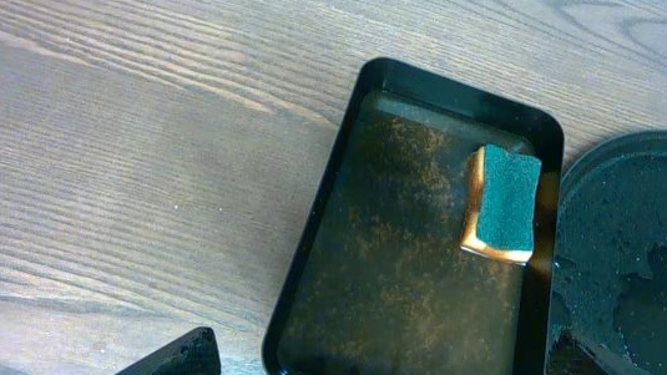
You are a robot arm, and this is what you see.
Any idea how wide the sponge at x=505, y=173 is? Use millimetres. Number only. 52
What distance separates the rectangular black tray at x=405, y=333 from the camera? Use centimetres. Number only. 30.0
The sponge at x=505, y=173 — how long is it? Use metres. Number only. 0.091
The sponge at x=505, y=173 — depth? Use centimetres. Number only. 33.8
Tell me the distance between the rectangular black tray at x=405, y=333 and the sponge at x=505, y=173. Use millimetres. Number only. 153
